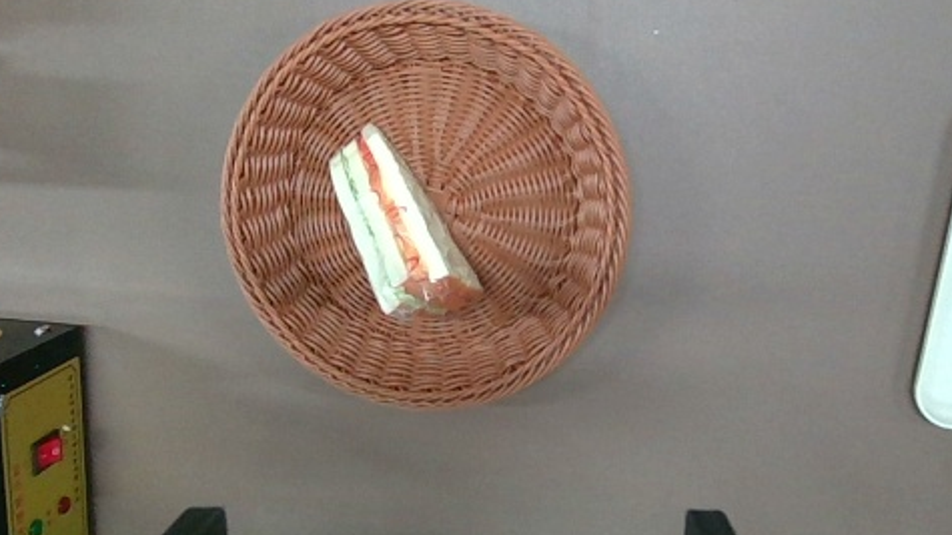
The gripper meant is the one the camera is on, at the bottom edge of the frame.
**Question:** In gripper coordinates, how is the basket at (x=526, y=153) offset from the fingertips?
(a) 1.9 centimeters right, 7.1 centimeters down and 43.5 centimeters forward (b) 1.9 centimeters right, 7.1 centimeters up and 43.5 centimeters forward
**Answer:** b

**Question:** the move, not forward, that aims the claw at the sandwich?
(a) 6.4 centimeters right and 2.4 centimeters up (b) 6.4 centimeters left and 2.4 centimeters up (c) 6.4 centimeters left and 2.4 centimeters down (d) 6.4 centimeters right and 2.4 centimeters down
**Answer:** b

